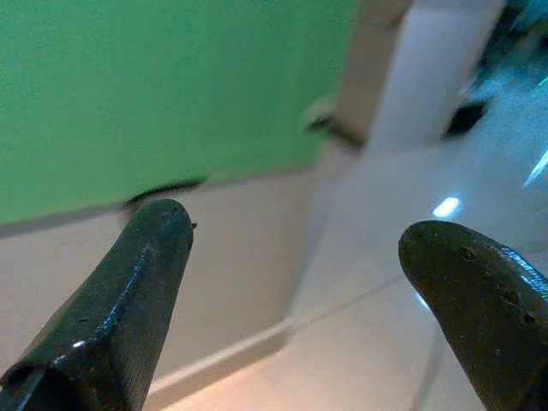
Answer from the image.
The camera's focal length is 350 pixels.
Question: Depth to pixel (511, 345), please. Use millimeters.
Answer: The camera is 66 millimeters from pixel (511, 345).

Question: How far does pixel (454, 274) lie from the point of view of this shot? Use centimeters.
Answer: The camera is 8.1 centimeters from pixel (454, 274).

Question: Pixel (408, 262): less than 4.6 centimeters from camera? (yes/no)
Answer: no

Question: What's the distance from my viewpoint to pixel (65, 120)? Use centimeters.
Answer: I'd say 32.8 centimeters.

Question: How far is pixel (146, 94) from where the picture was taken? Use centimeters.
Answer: 35.1 centimeters or so.

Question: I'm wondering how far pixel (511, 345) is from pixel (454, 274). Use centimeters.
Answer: It's about 1.8 centimeters.

